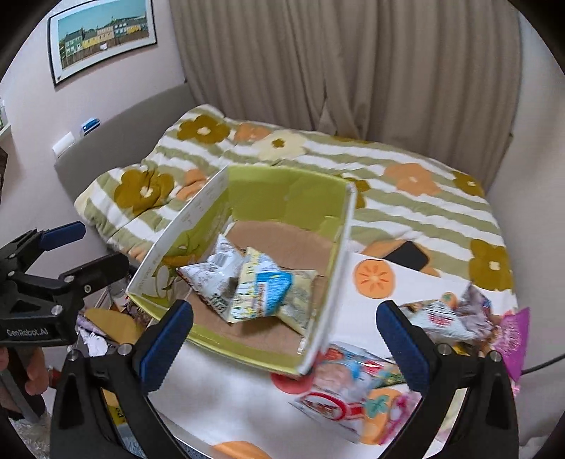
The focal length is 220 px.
Which sits in front relative to the camera, the dark phone seen at [410, 256] or the striped floral quilt seen at [406, 198]? dark phone
What's the camera's distance to the spot at [242, 230] in cm? Round it. 45
How much is the distance from the striped floral quilt seen at [406, 198] to the green cardboard box seen at [268, 198] in cm? Round it. 66
distance the spot at [216, 135] and the dark phone seen at [410, 256]
I need it in cm. Round it. 112
